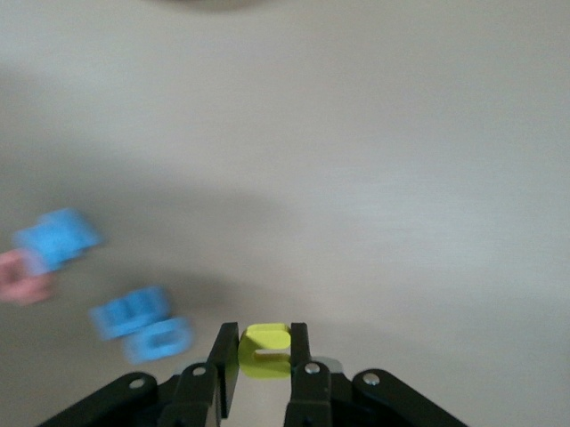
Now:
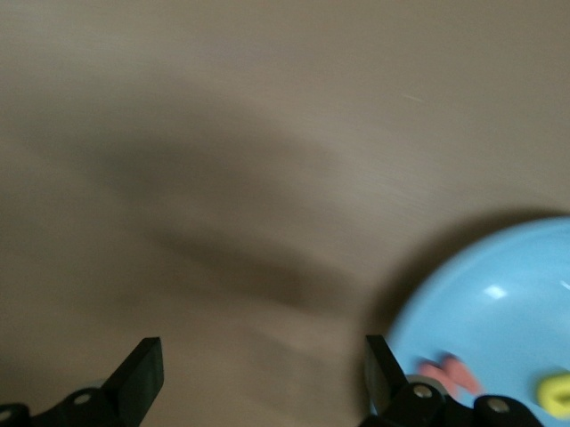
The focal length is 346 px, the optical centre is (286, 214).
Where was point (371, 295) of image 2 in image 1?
out of view
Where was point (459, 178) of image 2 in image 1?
out of view
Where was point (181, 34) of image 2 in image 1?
[431, 128]
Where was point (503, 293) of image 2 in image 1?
out of view
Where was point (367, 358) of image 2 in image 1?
on the gripper
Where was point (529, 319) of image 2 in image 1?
out of view
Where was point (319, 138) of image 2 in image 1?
[546, 192]
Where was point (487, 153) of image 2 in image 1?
out of view
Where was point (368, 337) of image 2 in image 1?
on the gripper
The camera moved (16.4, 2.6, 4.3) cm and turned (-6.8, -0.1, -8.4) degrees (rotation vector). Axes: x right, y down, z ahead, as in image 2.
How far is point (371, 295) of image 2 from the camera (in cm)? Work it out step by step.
In image 1: out of view, so can't triangulate
Depth ≈ 20.1 cm
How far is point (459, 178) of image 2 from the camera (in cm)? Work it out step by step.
In image 1: out of view, so can't triangulate
Depth ≈ 19.3 cm
